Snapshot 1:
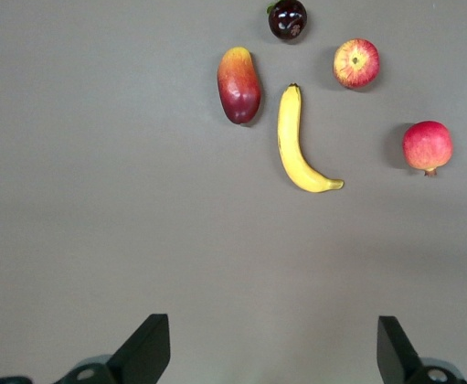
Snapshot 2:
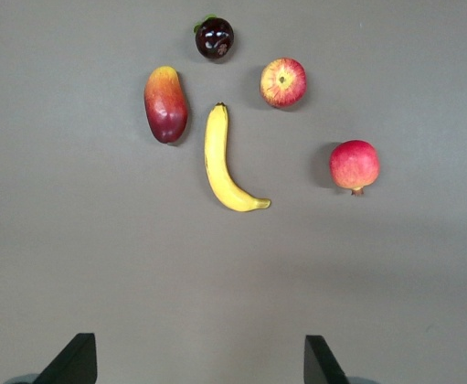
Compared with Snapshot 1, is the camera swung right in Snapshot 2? Yes
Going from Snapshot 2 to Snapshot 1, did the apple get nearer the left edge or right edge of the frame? Right edge
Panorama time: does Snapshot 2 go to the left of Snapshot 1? No
